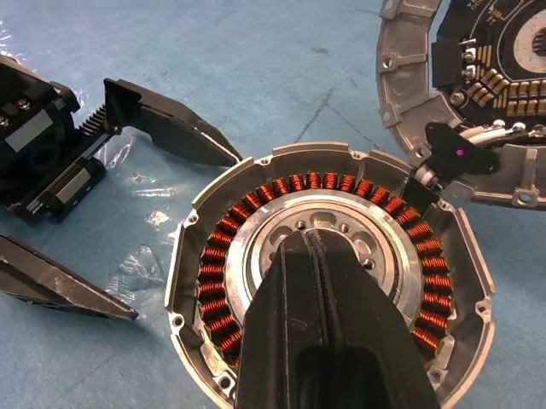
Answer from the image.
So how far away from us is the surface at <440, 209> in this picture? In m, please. 0.111 meters, roughly.
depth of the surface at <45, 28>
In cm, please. 29.9 centimeters, roughly.
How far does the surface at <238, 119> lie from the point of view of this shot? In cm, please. Somewhere near 19.5 centimeters.
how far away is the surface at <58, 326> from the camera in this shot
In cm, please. The depth is 13.1 centimeters.
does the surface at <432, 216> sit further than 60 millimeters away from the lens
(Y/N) Y
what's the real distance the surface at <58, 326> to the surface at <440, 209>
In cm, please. Best guess: 14.9 centimeters.
